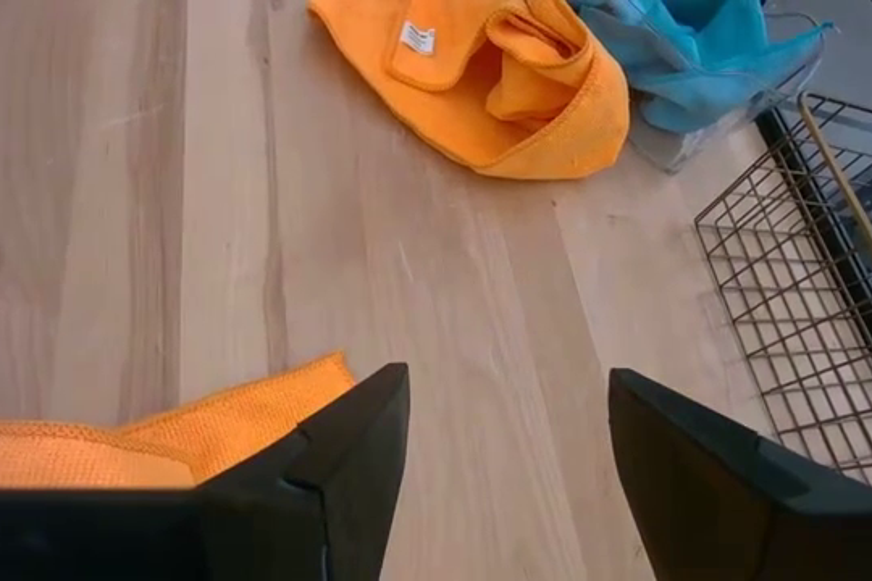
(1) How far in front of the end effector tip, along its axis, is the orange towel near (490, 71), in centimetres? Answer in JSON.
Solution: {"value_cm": 29.7}
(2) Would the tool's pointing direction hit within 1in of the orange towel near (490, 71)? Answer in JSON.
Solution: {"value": false}
